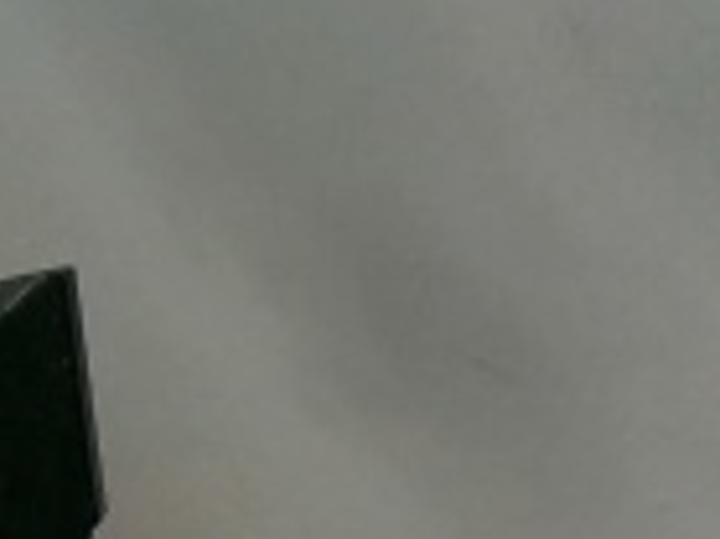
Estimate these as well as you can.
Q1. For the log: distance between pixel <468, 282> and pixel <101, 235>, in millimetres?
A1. 43 millimetres

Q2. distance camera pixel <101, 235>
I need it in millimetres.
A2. 135 millimetres

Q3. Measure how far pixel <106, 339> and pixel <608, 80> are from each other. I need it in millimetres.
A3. 67 millimetres

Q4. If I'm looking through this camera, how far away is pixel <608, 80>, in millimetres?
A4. 122 millimetres

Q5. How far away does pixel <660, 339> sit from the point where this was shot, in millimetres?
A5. 130 millimetres

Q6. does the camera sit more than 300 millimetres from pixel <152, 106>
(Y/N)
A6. N

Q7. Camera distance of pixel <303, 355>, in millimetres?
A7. 137 millimetres

